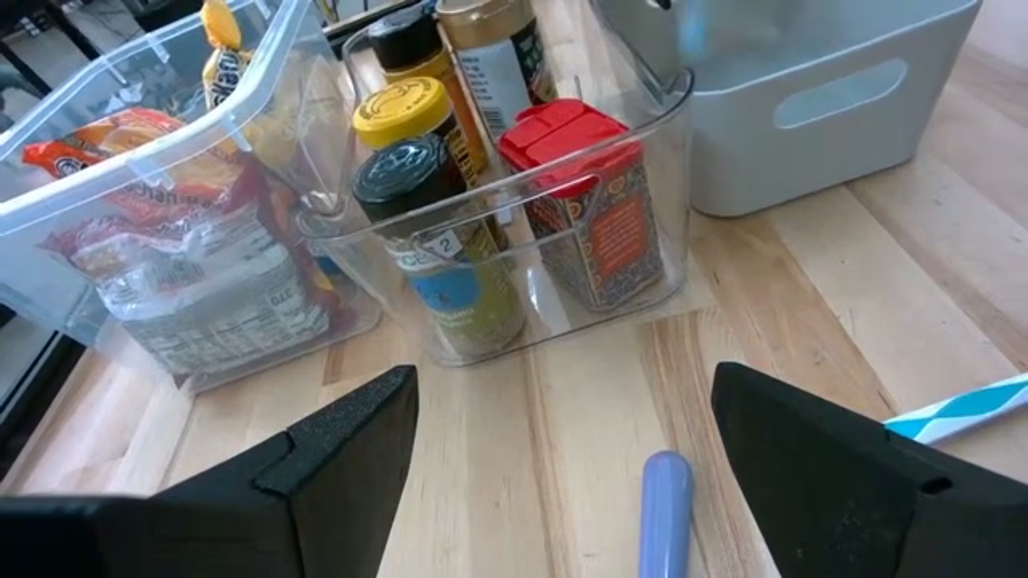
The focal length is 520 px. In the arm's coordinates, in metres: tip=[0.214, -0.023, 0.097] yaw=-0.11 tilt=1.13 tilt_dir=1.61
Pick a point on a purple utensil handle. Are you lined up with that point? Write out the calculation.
Purple utensil handle: pixel (667, 506)
Going straight down, the gripper lands at: (639, 547)
Error right in the picture: about 0.012 m
Error up in the picture: about 0.011 m
Picture right, in the arm's axes = (cos(yaw), sin(yaw)) = (cos(-0.11), sin(-0.11)) = (0.994, -0.110)
Picture up, in the arm's axes = (-sin(yaw), cos(yaw)) = (0.110, 0.994)
Move = error right * picture right + error up * picture up = 0.012 * (0.994, -0.110) + 0.011 * (0.110, 0.994) = (0.013, 0.010) m
Target = tip + move = (0.214, -0.023) + (0.013, 0.010) = (0.227, -0.013) m
Length of the move = sqrt(0.013^2 + 0.010^2) = 0.016 m
Lined up (within 0.02 m)? 0.016 < 0.02, so yes
